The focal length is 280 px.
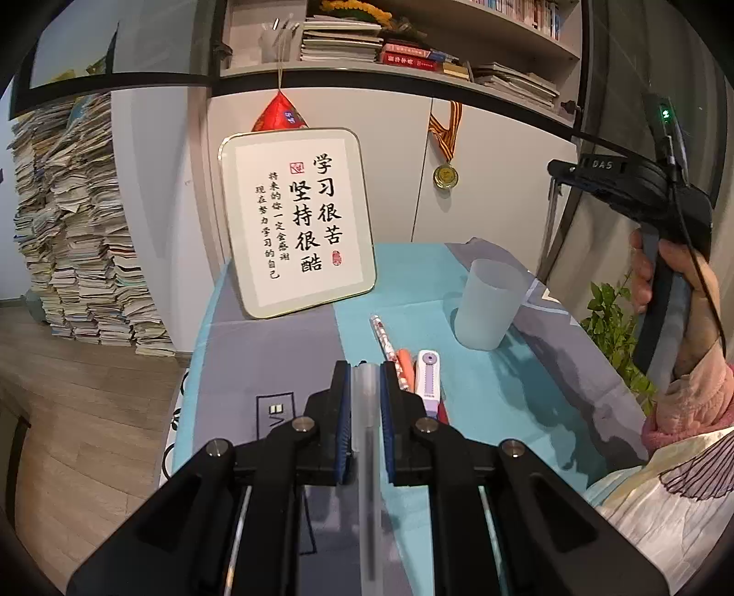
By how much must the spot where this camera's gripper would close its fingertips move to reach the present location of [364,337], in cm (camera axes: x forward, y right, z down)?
(21.1, -0.4, 1.2)

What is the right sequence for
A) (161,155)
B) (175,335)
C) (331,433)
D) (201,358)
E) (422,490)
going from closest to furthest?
(331,433) < (422,490) < (201,358) < (161,155) < (175,335)

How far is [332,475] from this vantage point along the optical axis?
6.6 centimetres

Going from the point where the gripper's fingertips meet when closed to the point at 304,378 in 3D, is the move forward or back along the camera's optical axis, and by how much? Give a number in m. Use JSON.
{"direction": "forward", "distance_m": 0.154}

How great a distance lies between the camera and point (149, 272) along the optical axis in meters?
0.603

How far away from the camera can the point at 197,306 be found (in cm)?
70.0

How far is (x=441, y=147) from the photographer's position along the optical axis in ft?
1.921

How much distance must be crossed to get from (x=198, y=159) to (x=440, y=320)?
1.997 feet

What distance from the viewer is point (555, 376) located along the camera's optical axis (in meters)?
0.304

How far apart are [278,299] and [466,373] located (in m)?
0.250

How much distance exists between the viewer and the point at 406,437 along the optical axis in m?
0.077

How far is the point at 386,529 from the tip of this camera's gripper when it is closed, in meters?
0.153

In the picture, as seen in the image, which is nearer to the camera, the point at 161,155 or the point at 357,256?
the point at 357,256

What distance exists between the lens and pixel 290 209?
335 millimetres

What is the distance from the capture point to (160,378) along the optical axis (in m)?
0.786

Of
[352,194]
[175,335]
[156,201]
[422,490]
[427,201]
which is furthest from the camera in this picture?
[175,335]

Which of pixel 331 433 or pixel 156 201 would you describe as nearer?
pixel 331 433

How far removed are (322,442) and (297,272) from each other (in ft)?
0.990

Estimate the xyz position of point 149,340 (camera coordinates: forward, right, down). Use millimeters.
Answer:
(832, -841, 161)

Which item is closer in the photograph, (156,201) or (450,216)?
(156,201)

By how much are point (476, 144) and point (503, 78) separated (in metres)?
0.311

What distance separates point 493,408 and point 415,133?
1.958ft

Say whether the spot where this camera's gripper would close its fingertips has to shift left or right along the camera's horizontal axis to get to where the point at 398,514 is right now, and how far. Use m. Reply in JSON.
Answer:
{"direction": "right", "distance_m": 0.025}

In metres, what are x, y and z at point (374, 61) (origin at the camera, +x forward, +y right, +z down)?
(0.493, 0.014, -0.569)

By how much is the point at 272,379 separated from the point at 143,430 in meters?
0.788

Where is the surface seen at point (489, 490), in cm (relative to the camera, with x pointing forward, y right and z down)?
(6.1, 3.5, 5.5)

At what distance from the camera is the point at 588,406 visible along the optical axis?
26.1 cm
